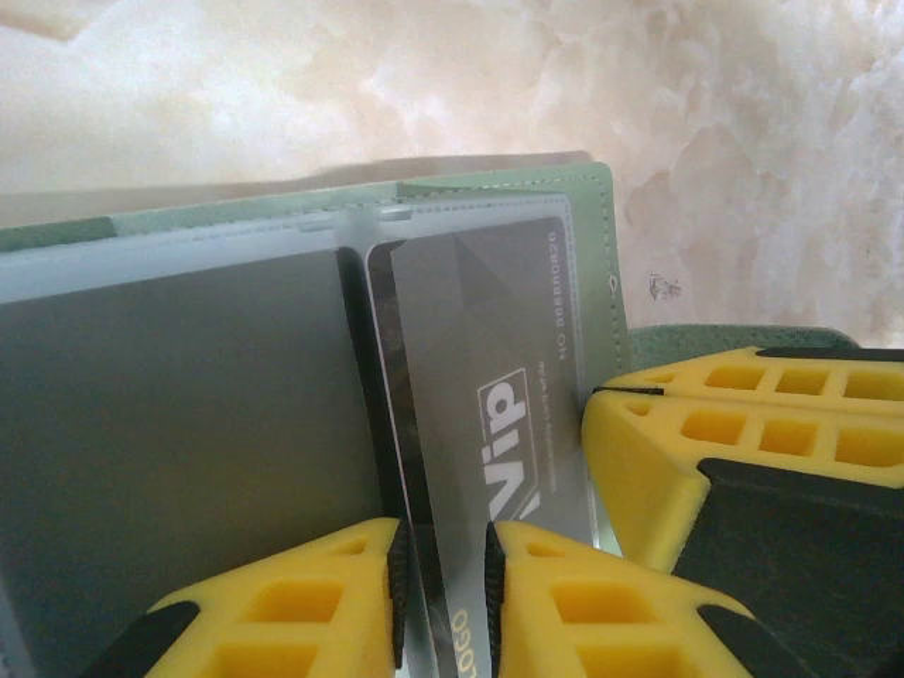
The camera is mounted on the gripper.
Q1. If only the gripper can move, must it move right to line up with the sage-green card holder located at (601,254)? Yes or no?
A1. yes

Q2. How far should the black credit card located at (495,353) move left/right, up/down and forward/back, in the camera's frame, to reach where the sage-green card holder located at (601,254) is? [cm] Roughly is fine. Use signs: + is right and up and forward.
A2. [3, 2, 2]

